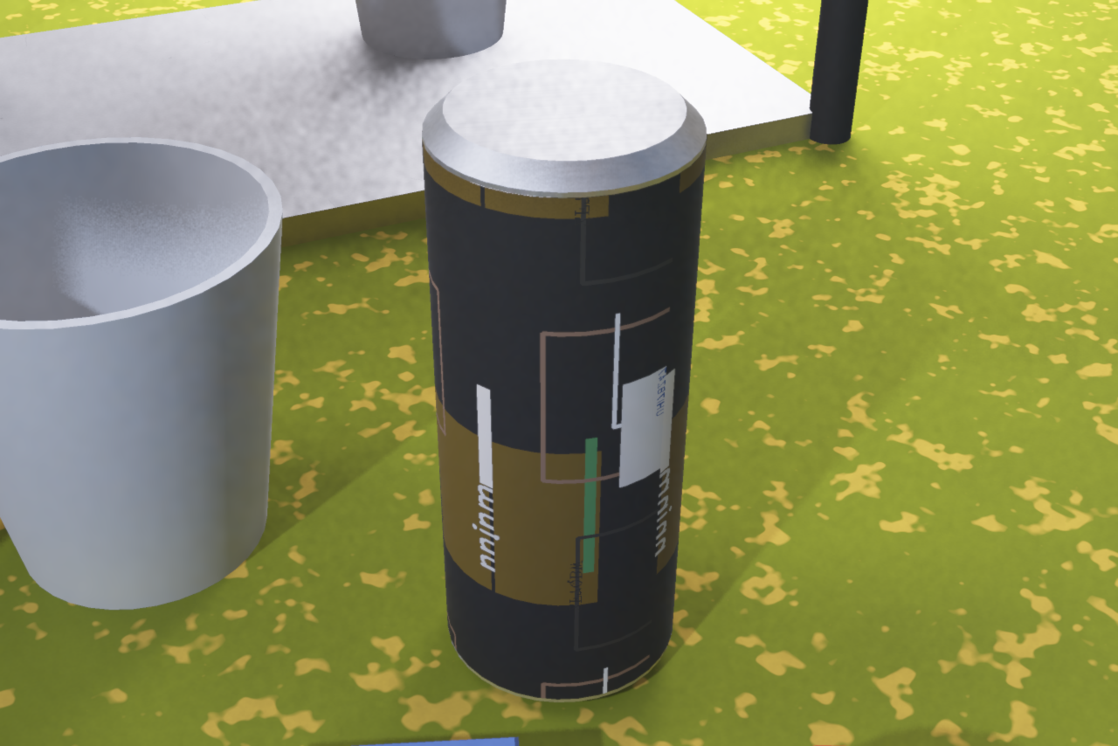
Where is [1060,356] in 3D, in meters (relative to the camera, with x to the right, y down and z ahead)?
(0.153, -0.005, 0.438)

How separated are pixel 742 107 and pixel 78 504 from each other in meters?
0.33

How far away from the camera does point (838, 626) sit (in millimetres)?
342

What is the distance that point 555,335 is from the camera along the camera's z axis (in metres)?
0.26

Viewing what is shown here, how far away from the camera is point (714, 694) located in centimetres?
32.4

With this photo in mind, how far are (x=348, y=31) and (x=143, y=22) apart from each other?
0.09 m

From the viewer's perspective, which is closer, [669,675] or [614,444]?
[614,444]

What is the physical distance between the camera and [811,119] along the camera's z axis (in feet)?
1.83

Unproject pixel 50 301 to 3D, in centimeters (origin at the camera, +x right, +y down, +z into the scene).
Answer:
(-12.9, -1.8, 36.3)

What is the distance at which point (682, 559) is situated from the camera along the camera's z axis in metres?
0.36

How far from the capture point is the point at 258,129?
1.775 ft

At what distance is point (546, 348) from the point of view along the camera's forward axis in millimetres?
263

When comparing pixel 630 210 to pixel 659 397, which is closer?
pixel 630 210

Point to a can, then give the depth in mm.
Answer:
[562,366], 265 mm

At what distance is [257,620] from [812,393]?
0.17 metres

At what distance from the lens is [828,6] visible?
530 mm

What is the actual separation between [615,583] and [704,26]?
1.272ft

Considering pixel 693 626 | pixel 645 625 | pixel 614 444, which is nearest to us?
pixel 614 444
